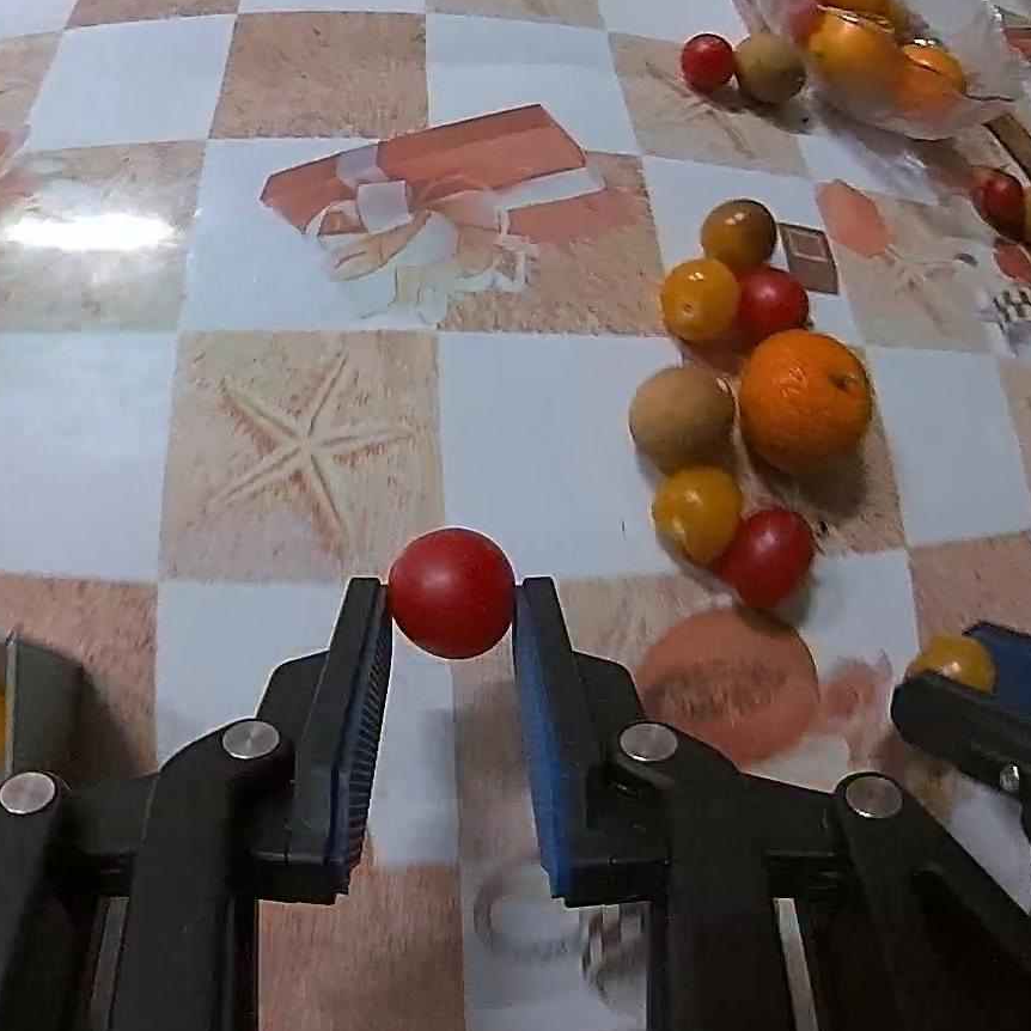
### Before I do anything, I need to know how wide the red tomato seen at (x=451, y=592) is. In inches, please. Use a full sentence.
The red tomato seen at (x=451, y=592) is approximately 0.8in in width.

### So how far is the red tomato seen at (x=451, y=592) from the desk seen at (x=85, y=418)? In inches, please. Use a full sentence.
Between the red tomato seen at (x=451, y=592) and the desk seen at (x=85, y=418), the distance is 4.3in.

